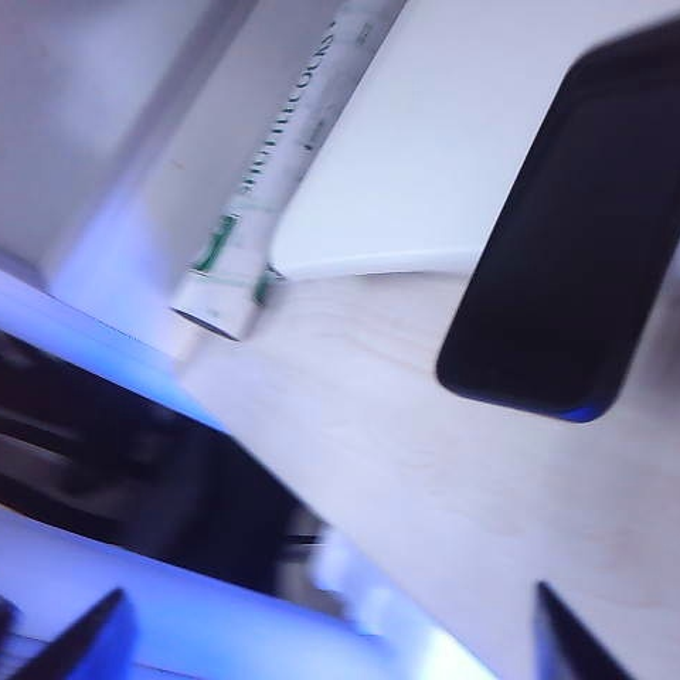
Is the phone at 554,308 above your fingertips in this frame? Yes.
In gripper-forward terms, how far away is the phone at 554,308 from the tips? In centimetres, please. 13.3 cm forward.
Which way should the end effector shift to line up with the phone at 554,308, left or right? Right, that's it.
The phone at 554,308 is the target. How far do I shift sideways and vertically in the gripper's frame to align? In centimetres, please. It's 6.0 cm right and 2.5 cm down in the gripper's frame.
